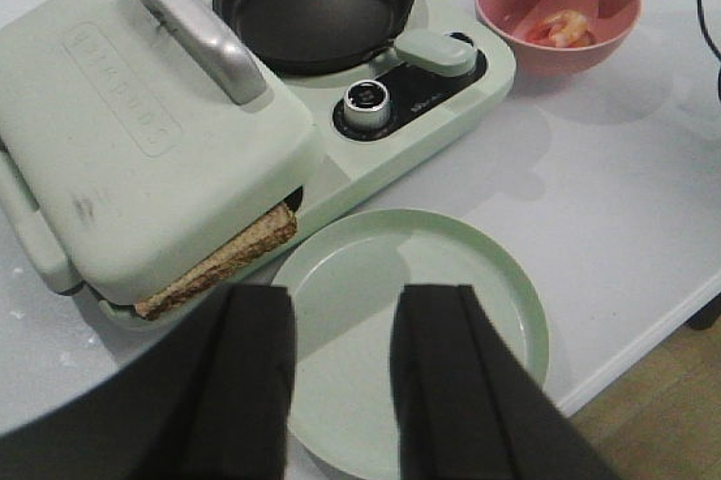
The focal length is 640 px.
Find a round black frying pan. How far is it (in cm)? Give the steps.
Position in the image: (317, 3)
Endpoints: (213, 3), (412, 3)
Span in pixels = 412 - 213 = 199 px
Physical span: about 16.4 cm
Distance from the camera = focal length * physical span / span in pixels = 640 * 16.4 / 199 = 52.7 cm
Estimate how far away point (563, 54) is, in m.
0.500
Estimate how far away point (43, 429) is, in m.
0.071
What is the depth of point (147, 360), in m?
0.087
